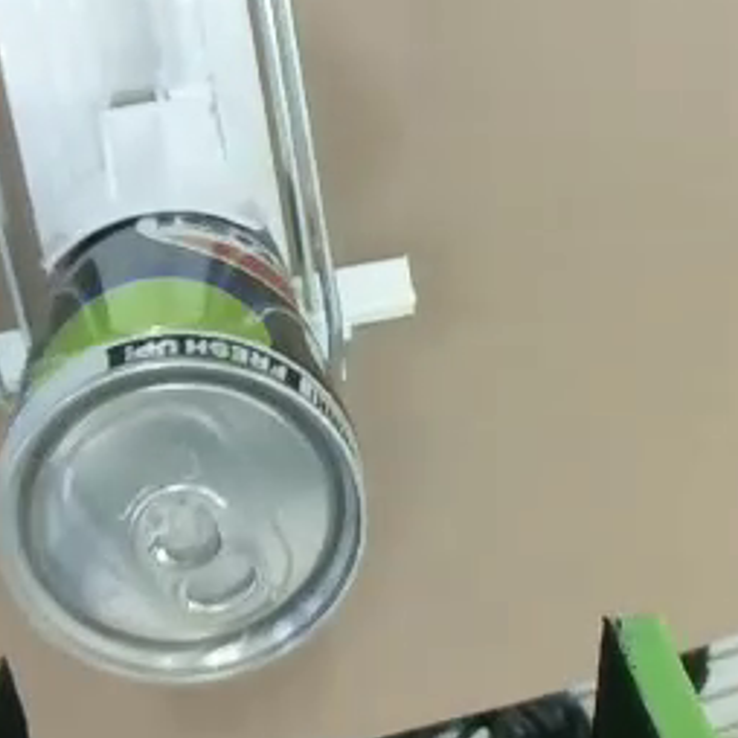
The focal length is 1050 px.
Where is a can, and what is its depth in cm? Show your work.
Pixel: (178, 498)
Edge pixels: (4, 447), (355, 447)
Size in the image = 355 − 4 = 351 px
Real size ≈ 5.0 cm
Distance from the camera = focal length × real size / size in the image = 1050 × 5.0 / 351 = 15.0 cm
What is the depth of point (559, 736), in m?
0.525
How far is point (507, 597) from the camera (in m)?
0.344
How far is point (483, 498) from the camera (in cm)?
32.8
